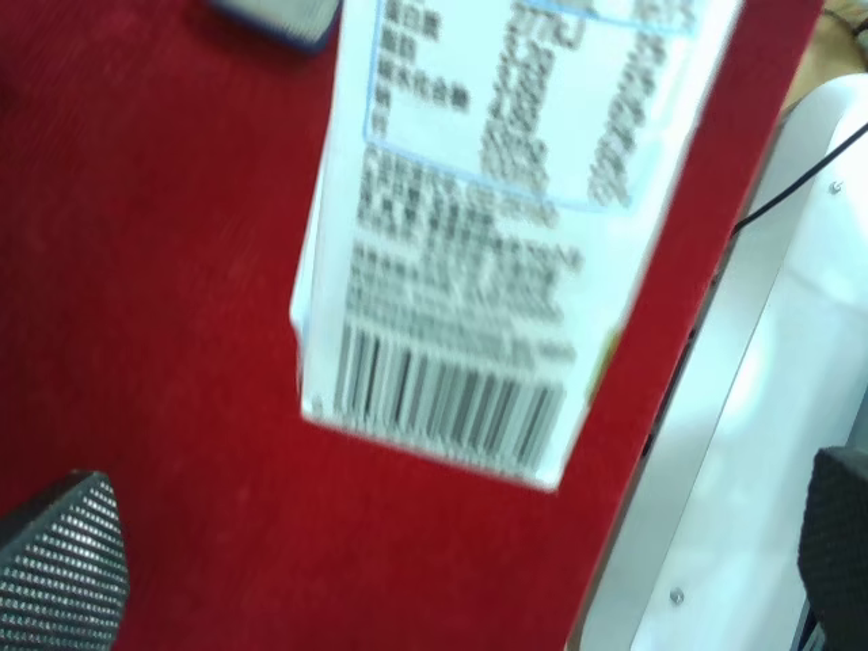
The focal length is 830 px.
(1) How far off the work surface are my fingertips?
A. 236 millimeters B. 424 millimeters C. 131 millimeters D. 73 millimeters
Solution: A.
